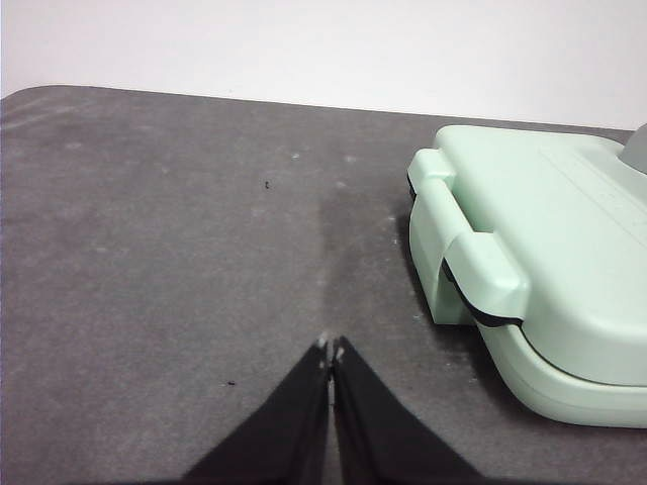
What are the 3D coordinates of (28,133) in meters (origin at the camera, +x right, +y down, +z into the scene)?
(-0.332, -0.120, 0.506)

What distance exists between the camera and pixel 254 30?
25.02 inches

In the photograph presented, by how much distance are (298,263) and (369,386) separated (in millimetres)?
265

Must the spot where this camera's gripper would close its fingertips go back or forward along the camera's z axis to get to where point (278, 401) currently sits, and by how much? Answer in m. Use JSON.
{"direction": "back", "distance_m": 0.036}

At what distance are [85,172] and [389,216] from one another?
0.294 metres

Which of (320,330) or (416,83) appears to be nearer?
(320,330)

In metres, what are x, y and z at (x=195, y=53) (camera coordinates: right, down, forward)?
(-0.190, -0.266, 0.646)

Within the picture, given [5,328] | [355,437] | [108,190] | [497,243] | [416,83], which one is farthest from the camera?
[416,83]

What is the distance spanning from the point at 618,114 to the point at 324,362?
81.8 cm

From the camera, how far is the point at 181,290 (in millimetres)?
315

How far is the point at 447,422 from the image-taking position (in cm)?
24.7

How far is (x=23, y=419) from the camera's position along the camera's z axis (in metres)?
0.225

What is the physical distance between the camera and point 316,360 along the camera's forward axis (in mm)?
105

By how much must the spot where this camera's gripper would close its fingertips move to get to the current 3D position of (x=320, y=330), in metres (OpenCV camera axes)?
(-0.008, 0.027, 0.172)

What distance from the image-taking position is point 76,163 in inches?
18.00

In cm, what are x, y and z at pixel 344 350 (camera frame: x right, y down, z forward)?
(0.3, 2.6, 11.1)

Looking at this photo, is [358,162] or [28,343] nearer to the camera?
[28,343]

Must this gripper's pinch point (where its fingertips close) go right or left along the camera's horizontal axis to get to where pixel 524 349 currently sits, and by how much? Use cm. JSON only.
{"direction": "right", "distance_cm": 9.2}

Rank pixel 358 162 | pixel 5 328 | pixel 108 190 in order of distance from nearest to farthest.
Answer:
pixel 5 328 → pixel 108 190 → pixel 358 162

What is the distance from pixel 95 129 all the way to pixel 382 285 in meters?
0.399

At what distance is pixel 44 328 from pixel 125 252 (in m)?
0.085

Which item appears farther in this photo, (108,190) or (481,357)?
(108,190)

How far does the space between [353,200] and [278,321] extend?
187 millimetres

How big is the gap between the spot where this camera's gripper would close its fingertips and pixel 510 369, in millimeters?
147

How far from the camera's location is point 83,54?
0.635 meters

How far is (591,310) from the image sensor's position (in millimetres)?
201

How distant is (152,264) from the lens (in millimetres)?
335
